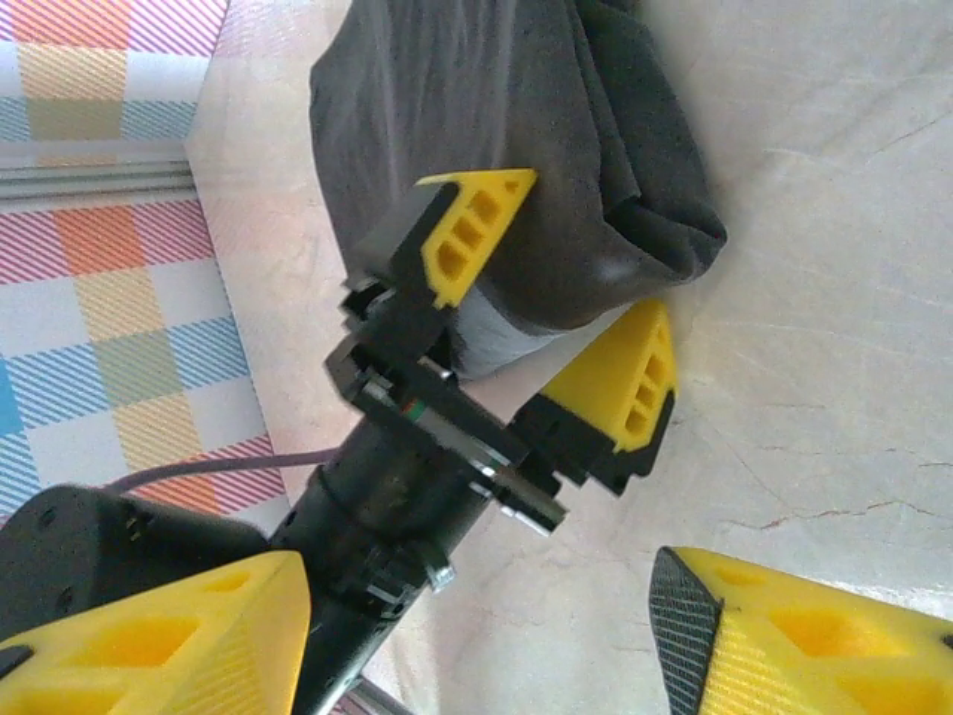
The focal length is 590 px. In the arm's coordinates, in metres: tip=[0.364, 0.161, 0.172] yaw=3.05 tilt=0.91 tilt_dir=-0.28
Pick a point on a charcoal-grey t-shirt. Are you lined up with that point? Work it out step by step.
Charcoal-grey t-shirt: at (447, 105)
Spot straight below the gripper: (867, 368)
Gap right in the image: about -0.167 m
Gap up in the image: about 0.091 m
Image right, in the arm's axes = (cos(yaw), sin(yaw)) = (cos(3.05), sin(3.05)) = (-0.996, 0.091)
Image up, in the arm's axes = (-sin(yaw), cos(yaw)) = (-0.091, -0.996)
Move = gap right * image right + gap up * image up = -0.167 * (-0.996, 0.091) + 0.091 * (-0.091, -0.996) = (0.158, -0.106) m
New position = tip + move = (0.364, 0.161) + (0.158, -0.106) = (0.522, 0.055) m
Distance to move = sqrt(0.158^2 + (-0.106)^2) = 0.190 m
Lined up (within 0.02 m)? 0.190 >= 0.02, so no
